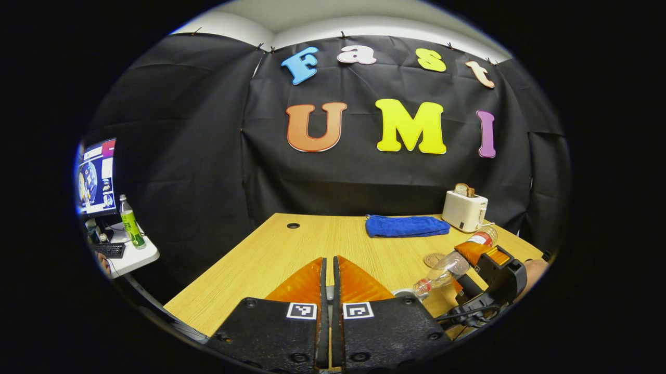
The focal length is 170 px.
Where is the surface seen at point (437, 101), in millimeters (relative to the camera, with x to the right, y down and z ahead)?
(534, -512, 600)

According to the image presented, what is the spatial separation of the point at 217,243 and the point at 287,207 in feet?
1.49

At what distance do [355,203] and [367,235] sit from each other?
223mm

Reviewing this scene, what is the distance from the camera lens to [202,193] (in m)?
0.61

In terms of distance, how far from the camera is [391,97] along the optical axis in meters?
0.66

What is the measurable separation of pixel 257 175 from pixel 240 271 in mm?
648

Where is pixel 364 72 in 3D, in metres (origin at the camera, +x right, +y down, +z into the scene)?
(0.176, -0.708, 0.658)

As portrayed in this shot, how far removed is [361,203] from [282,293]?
2.306 ft

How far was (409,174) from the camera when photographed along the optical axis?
0.70 metres

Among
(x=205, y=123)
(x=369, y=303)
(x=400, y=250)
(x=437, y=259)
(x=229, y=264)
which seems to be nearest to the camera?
(x=369, y=303)

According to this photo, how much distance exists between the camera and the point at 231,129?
0.72 m

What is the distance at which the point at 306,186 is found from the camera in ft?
2.60

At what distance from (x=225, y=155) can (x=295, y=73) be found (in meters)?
0.68

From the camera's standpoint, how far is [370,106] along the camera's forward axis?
69.5 cm

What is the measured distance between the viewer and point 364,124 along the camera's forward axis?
71.6cm

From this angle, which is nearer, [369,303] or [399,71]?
[369,303]

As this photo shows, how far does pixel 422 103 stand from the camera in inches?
24.43

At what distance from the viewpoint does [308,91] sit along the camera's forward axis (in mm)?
758

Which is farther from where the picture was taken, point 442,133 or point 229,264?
point 442,133

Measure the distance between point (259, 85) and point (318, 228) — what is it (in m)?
1.00

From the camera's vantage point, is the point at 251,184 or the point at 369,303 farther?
the point at 251,184

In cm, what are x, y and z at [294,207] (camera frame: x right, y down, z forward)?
(-18.9, 10.1, 83.1)

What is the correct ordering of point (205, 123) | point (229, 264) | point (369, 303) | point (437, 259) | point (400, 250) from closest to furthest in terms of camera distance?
point (369, 303)
point (229, 264)
point (437, 259)
point (400, 250)
point (205, 123)
